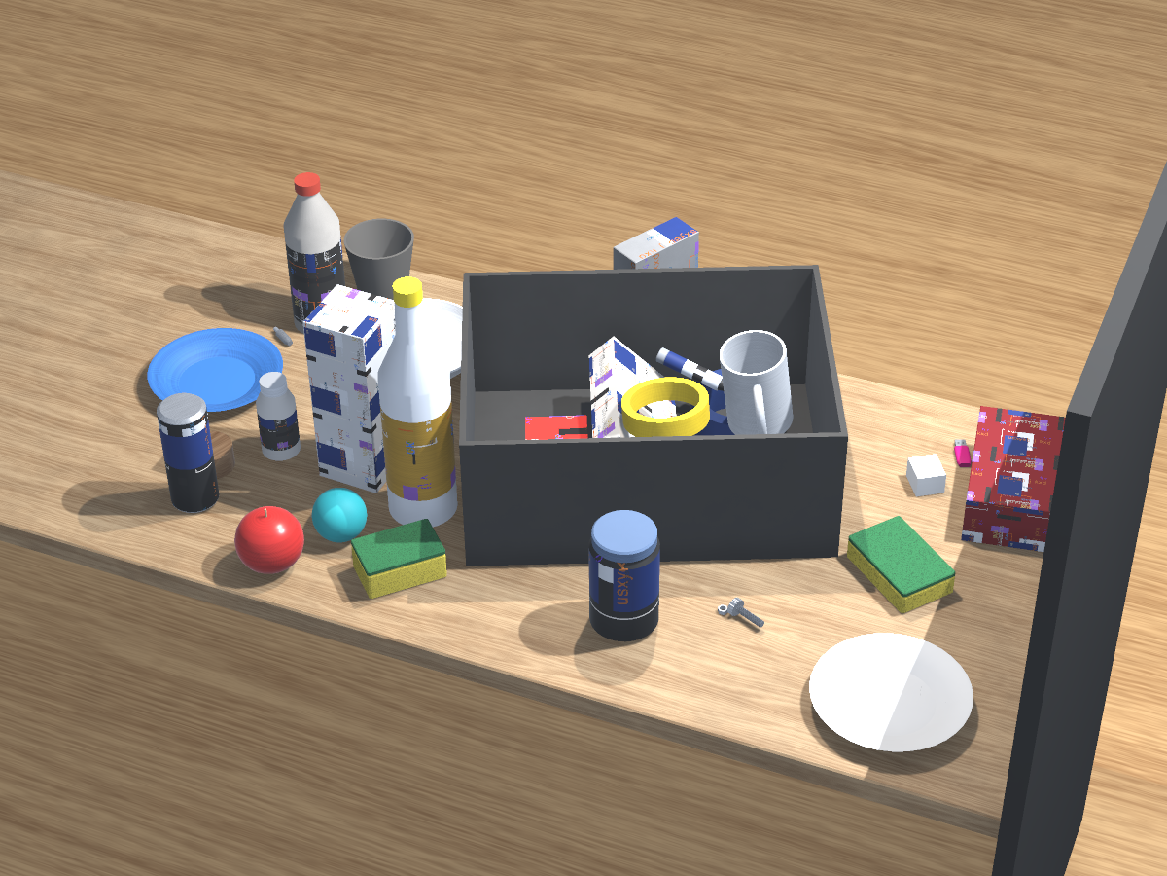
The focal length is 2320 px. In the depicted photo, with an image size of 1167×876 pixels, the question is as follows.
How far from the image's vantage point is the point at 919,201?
13.613 ft

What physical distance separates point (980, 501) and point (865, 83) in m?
2.126

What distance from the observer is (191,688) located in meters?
3.249

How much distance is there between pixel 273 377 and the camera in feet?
8.468

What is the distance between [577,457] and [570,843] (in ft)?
2.672

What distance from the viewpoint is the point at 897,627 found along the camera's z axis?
94.96 inches

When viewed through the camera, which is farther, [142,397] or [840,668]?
[142,397]

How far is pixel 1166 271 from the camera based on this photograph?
2203 millimetres

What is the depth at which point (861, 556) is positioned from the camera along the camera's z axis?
2.462m

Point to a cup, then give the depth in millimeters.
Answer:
(379, 254), 2869 millimeters

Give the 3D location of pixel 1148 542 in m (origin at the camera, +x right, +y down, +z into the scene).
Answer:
(0.842, 0.156, 3.460)

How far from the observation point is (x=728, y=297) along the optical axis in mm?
2632

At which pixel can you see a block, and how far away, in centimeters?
(926, 475), 255.2 centimeters

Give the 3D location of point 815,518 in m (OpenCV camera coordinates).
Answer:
(0.246, 0.085, 2.457)

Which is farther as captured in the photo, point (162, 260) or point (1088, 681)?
point (162, 260)

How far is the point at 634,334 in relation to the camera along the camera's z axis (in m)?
2.663

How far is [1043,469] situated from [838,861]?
2.400ft

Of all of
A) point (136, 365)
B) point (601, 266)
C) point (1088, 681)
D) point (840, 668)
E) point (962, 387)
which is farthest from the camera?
point (601, 266)

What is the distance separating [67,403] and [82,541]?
0.245 meters
